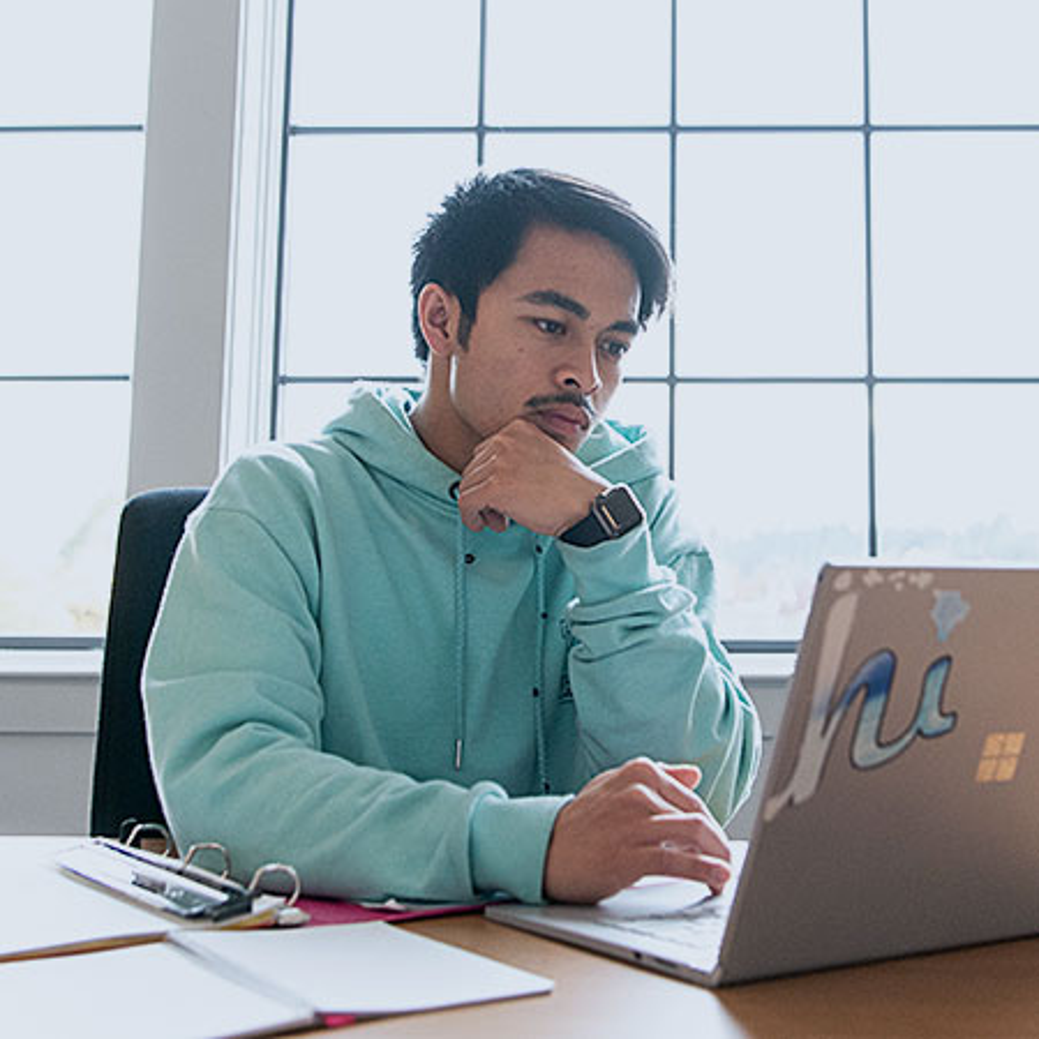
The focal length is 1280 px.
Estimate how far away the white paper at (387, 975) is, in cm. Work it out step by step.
Edge pixels: (176, 936), (552, 987)
True span ≈ 19.6 cm
Apparent span = √((552 - 176)² + (987 - 936)²) = 379 px
Depth = focal length · true span / apparent span = 1280 · 19.6 / 379 = 66.2 cm
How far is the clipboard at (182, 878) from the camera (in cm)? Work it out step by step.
Edge pixels: (59, 865), (297, 902)
True span ≈ 15.5 cm
Apparent span = √((297 - 59)² + (902 - 865)²) = 241 px
Depth = focal length · true span / apparent span = 1280 · 15.5 / 241 = 82.3 cm
